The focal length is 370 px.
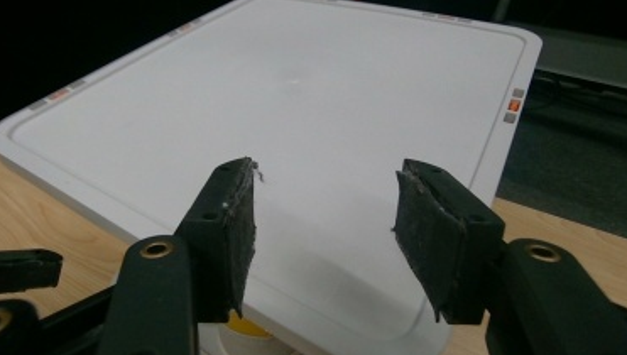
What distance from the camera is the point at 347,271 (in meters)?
0.129

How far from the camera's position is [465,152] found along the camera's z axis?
173 millimetres

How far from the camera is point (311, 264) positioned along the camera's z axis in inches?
5.16

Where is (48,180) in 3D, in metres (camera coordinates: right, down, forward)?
(-0.118, 0.001, 0.158)

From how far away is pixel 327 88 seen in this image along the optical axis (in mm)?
218

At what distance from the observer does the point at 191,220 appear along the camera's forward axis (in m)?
0.071

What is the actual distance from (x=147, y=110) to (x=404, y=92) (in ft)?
0.482

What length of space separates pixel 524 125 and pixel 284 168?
1.595 meters

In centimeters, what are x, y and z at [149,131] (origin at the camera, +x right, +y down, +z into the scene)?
(-8.7, -2.5, 19.1)

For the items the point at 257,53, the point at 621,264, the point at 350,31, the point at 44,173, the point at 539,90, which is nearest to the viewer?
the point at 44,173

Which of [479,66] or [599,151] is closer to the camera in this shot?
[479,66]

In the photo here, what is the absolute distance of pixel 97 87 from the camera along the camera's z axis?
0.225 meters

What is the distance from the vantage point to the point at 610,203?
1202mm

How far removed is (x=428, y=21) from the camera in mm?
281

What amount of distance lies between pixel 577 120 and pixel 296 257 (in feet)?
5.803

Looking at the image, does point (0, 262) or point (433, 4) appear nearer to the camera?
point (0, 262)

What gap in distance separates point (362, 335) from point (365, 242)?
3.6 cm

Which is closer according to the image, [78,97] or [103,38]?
[78,97]

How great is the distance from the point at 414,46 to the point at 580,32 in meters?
1.381

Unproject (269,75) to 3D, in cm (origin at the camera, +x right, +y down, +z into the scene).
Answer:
(-2.8, -6.4, 23.1)

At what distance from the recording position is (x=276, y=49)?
25.6cm

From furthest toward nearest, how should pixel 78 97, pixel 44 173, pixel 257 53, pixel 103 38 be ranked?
1. pixel 103 38
2. pixel 257 53
3. pixel 78 97
4. pixel 44 173

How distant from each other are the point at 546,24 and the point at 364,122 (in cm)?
154.4
